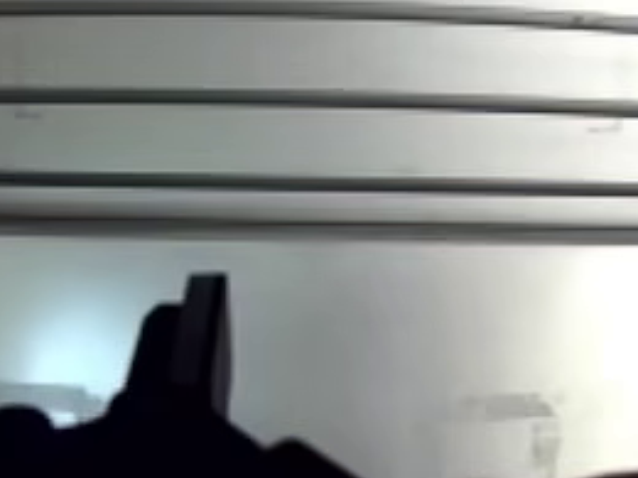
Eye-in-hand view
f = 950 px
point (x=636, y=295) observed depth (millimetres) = 570
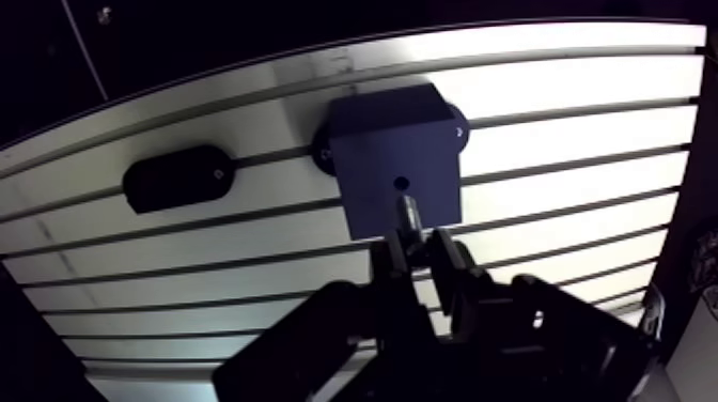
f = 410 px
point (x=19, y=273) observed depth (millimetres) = 394
